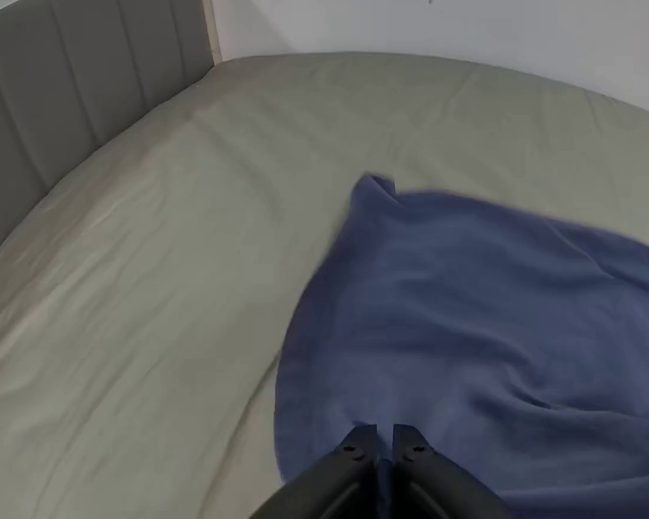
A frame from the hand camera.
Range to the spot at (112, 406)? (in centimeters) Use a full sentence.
The spot at (112, 406) lies at roughly 20.5 centimeters from the camera.
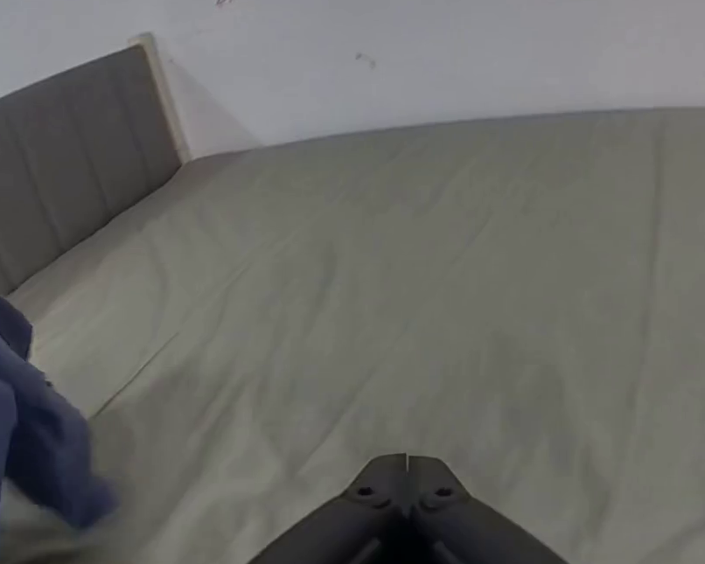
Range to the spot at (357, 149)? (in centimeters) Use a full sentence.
The spot at (357, 149) lies at roughly 101.1 centimeters from the camera.
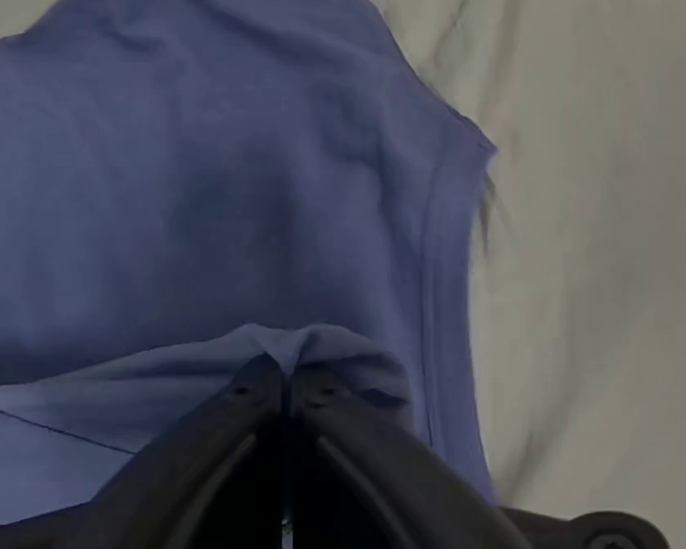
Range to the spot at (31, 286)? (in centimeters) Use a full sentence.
The spot at (31, 286) lies at roughly 19.3 centimeters from the camera.
